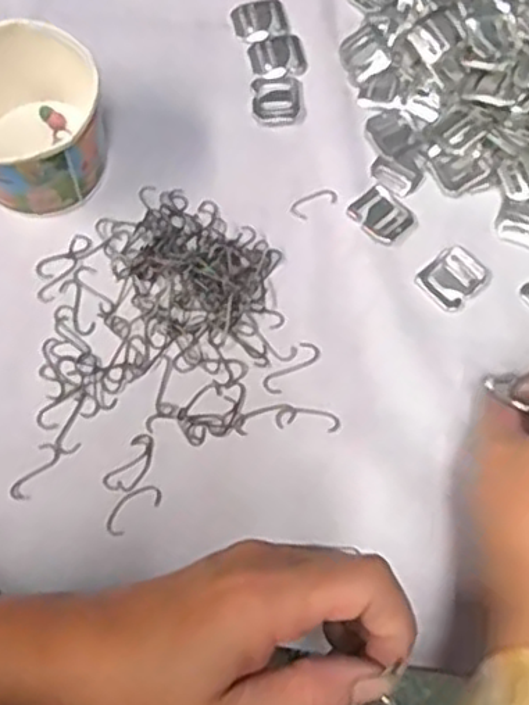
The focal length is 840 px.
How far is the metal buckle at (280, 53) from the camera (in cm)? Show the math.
Edge pixels: (247, 56), (305, 56)
Real size ≈ 3.8 cm
Size in pixels = 305 − 247 = 58 px
Distance = focal length × real size ÷ size in pixels = 840 × 3.8 ÷ 58 = 55.0 cm
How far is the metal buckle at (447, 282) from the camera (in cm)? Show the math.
Edge pixels: (430, 298), (475, 257)
Real size ≈ 3.6 cm
Size in pixels = √((475 − 430)² + (298 − 257)²) = 61 px
Distance = focal length × real size ÷ size in pixels = 840 × 3.6 ÷ 61 = 49.6 cm
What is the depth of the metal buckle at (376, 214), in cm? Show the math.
Edge pixels: (360, 195), (403, 234)
Real size ≈ 3.5 cm
Size in pixels = √((403 − 360)² + (234 − 195)²) = 58 px
Distance = focal length × real size ÷ size in pixels = 840 × 3.5 ÷ 58 = 50.7 cm
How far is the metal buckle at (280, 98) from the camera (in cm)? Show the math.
Edge pixels: (251, 101), (302, 101)
Real size ≈ 3.3 cm
Size in pixels = 302 − 251 = 51 px
Distance = focal length × real size ÷ size in pixels = 840 × 3.3 ÷ 51 = 54.4 cm
